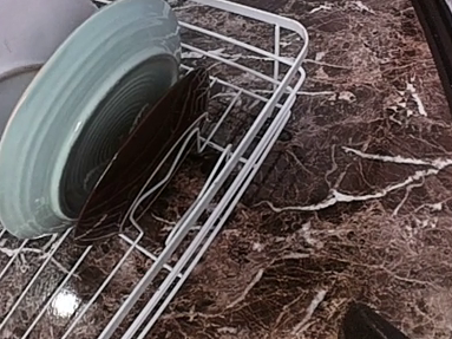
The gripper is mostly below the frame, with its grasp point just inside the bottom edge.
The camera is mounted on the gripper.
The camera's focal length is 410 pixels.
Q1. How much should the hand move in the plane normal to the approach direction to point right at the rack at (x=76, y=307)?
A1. It's 81 mm left and 202 mm down.

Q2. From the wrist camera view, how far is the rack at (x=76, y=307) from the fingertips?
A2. Close to 274 mm.

